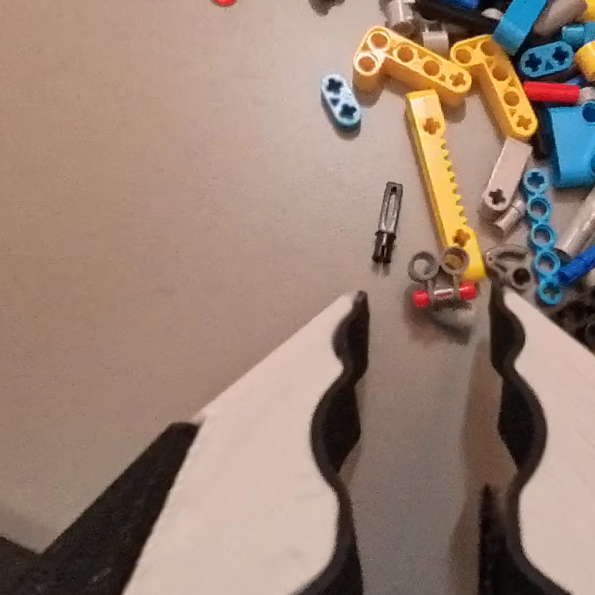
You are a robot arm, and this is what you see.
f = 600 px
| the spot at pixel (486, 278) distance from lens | 16.2 cm. |
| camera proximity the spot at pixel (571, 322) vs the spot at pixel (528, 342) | The spot at pixel (528, 342). |
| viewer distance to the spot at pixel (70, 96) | 18.3 cm. |
